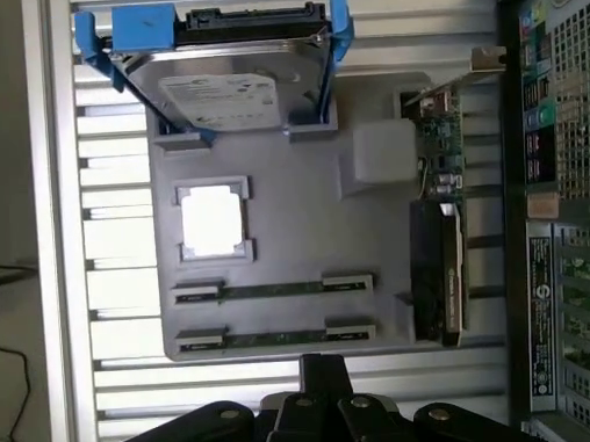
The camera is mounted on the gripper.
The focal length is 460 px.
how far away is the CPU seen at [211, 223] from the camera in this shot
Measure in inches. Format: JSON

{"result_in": 13.1}

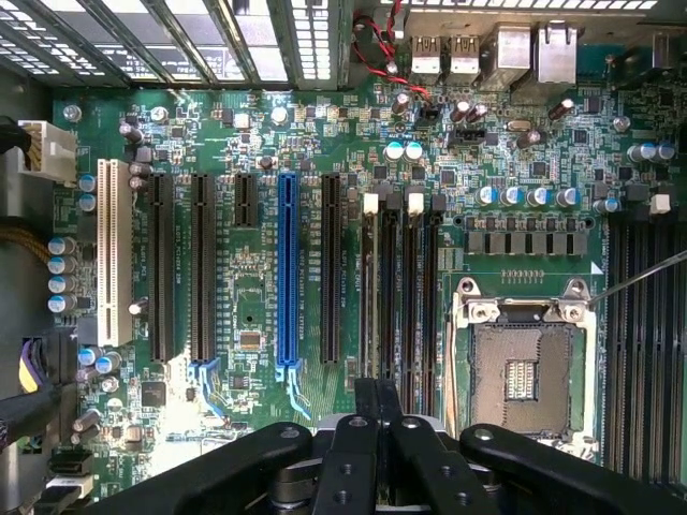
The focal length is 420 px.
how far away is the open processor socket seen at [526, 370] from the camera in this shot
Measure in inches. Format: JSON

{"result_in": 8.2}

